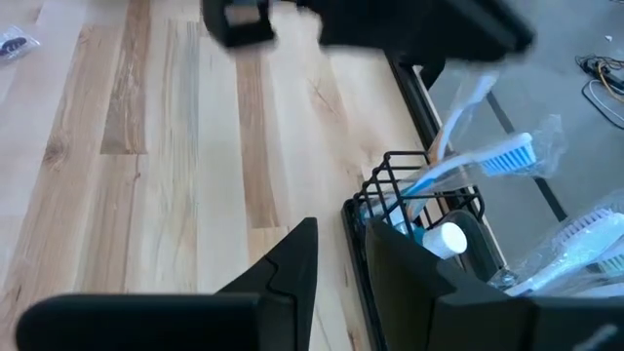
**What would it take, sideways and vertically, for the arm to point at the toothbrush at (x=595, y=232)?
a: right 0.119 m, down 0.019 m
b: left 0.119 m, down 0.019 m**
a

**Distance from the jaw tips to the toothbrush at (x=595, y=232) along the approach axis?
a: 0.030 m
b: 0.017 m**
a

